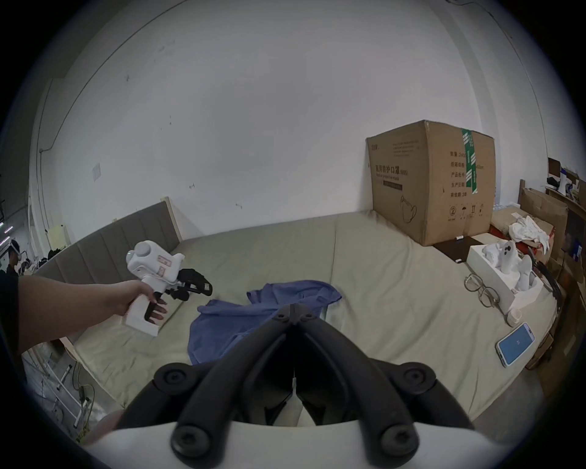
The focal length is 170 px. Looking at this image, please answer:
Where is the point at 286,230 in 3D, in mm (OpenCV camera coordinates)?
(-39, -22, 1009)

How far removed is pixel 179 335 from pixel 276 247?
0.563 meters

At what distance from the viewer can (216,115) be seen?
3.021ft

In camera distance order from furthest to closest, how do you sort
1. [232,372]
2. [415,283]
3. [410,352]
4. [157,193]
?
[157,193] > [415,283] > [410,352] > [232,372]

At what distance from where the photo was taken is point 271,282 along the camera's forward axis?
22.04 inches

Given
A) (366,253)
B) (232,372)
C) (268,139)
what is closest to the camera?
(232,372)

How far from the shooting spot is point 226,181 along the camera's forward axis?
110.0cm

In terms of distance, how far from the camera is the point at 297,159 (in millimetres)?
1040

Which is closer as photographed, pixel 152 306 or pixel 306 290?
pixel 152 306

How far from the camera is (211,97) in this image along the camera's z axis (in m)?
0.864

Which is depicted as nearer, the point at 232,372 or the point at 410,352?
the point at 232,372

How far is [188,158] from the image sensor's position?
103.1cm

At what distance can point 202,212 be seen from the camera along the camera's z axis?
1.185m

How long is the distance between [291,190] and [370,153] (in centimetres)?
58.2

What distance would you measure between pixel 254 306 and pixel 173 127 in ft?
4.503

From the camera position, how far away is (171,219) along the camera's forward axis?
1.153 metres

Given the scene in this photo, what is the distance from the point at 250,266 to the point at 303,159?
2.436 ft

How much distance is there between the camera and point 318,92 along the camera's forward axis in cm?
85.9

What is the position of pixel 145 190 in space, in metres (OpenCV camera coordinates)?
(-1.277, -0.382, 1.113)

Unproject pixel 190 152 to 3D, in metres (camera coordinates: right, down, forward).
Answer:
(-0.732, -0.593, 1.015)

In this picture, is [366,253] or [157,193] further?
[157,193]

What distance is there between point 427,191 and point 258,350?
723mm

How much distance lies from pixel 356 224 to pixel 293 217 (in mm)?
440
